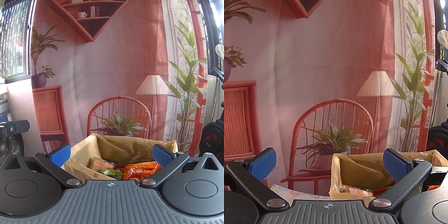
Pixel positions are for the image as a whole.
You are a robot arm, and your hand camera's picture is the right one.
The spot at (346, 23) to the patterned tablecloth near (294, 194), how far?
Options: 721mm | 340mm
721mm
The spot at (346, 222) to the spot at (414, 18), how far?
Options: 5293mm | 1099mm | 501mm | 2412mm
1099mm
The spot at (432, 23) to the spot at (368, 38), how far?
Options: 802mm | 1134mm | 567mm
567mm
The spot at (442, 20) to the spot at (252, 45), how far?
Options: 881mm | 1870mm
1870mm
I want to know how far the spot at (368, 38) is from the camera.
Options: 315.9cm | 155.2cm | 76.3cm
76.3cm
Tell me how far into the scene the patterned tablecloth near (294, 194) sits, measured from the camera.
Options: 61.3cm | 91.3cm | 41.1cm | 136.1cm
61.3cm
